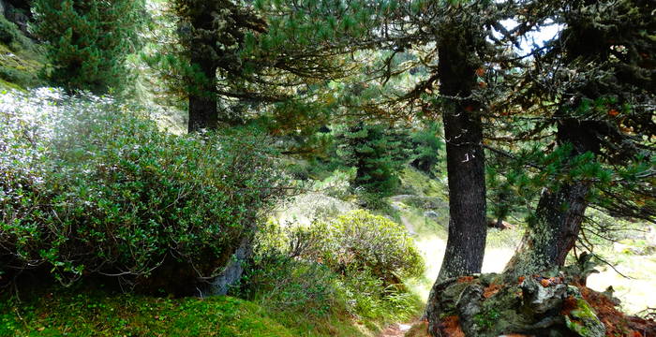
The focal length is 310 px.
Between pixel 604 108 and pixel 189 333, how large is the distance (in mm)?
4735

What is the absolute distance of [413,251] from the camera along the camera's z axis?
25.8 ft

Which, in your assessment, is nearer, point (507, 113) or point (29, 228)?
point (29, 228)

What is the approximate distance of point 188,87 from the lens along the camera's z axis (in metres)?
5.13

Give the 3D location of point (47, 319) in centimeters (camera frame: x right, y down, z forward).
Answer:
(-222, 120, 244)

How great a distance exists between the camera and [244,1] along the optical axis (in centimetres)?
559

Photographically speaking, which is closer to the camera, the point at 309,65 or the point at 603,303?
the point at 603,303

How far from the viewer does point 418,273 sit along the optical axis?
7.71 meters

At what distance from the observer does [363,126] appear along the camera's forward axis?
12852mm

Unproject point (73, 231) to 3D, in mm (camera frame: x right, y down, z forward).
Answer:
(-2097, 521, 2545)

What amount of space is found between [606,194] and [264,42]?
482cm

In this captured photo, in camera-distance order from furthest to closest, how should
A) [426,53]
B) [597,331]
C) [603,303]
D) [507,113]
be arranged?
[426,53] → [507,113] → [603,303] → [597,331]

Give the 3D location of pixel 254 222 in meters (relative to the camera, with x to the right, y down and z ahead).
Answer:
(-0.93, 0.68, 3.90)

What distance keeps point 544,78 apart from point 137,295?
510cm

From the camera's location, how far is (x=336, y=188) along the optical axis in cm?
650

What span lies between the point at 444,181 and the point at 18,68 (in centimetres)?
1837

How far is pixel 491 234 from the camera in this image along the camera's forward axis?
14.9 m

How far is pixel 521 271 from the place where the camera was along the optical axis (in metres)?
3.84

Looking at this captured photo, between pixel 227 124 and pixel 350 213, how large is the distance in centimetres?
358

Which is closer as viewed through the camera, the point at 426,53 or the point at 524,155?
the point at 524,155

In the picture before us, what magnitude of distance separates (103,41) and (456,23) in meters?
11.0

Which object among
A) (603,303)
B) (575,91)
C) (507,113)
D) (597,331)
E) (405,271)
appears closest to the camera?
(597,331)

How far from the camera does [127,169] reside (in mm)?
2818
